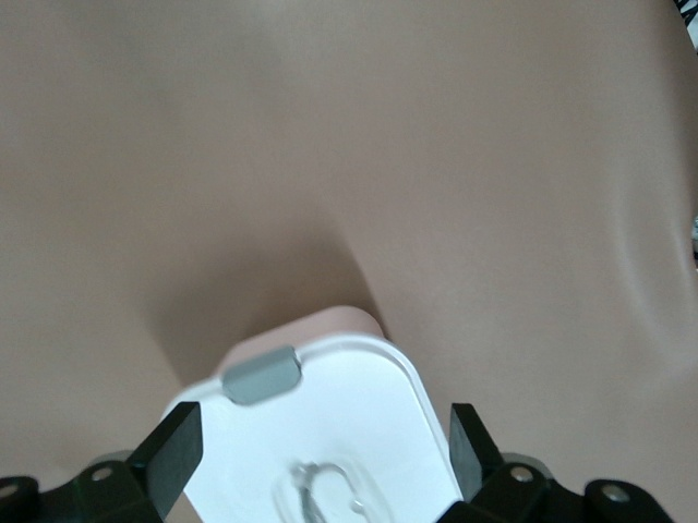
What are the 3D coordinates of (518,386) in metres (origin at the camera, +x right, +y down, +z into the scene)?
(0.208, 0.150, 0.527)

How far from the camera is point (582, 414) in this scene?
0.542m

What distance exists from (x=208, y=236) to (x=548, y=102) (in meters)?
0.386

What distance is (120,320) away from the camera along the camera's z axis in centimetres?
48.6

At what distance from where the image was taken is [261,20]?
40.6 cm

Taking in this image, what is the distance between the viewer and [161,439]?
12.2 centimetres

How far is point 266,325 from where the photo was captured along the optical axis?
1.619ft

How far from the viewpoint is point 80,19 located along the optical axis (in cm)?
40.1

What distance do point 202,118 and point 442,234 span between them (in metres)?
0.281

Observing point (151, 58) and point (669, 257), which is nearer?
point (151, 58)

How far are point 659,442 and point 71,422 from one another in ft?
2.492

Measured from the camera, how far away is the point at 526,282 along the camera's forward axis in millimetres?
488

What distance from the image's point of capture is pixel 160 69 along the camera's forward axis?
41.5 centimetres

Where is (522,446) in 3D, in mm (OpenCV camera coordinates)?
(224, 237, 553)

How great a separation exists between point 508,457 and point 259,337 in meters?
0.385

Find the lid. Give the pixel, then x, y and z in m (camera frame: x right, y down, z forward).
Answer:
[349,393], at (-0.002, 0.106, 0.352)

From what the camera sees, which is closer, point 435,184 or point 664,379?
point 435,184

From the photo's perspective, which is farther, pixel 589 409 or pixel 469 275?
pixel 589 409
